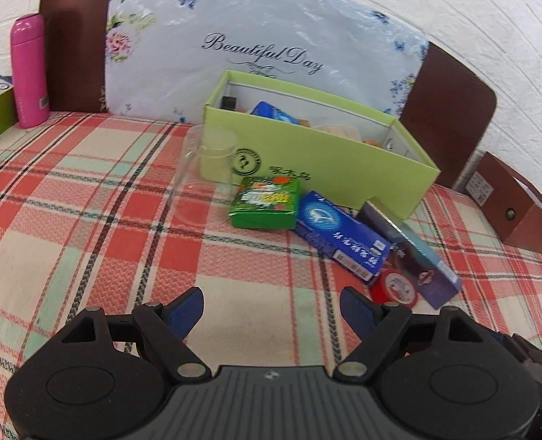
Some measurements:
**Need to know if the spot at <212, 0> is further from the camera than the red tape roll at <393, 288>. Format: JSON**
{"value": true}

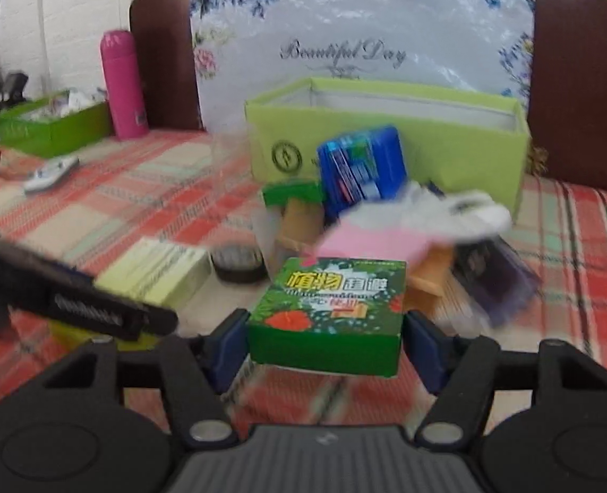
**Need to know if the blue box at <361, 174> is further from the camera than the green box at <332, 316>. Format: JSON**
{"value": true}

